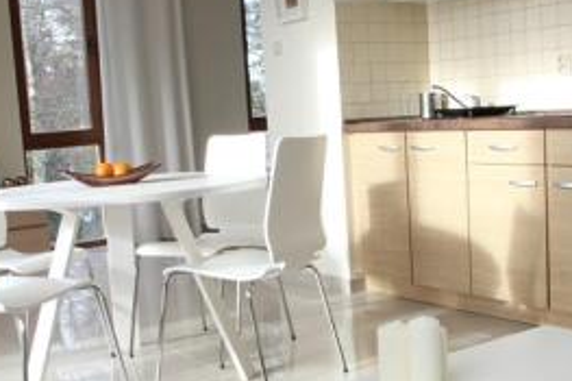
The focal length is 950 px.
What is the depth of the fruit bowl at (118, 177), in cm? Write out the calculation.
Edges: (66, 174), (160, 166)
Real span ≈ 35.4 cm
Span in pixels = sqrt((160 - 66)^2 + (174 - 166)^2) = 94 px
Depth = focal length * real span / span in pixels = 950 * 35.4 / 94 = 357.8 cm
